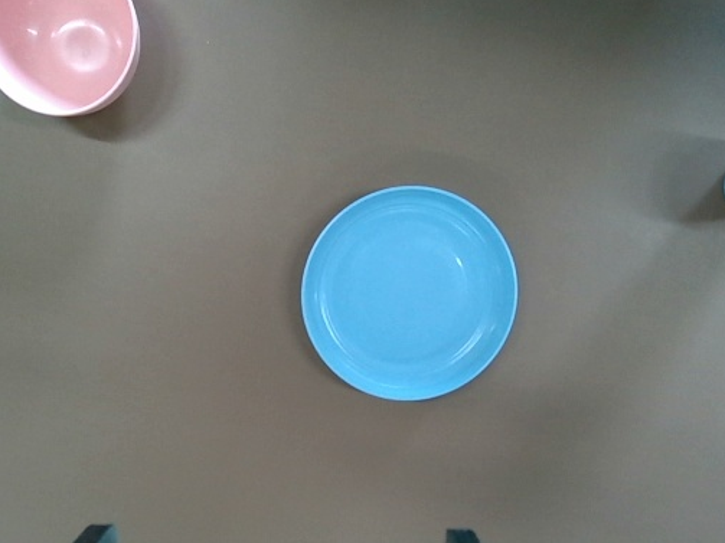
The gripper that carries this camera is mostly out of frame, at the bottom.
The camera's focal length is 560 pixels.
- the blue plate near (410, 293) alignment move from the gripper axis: 97mm right / 60mm up
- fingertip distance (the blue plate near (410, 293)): 395mm
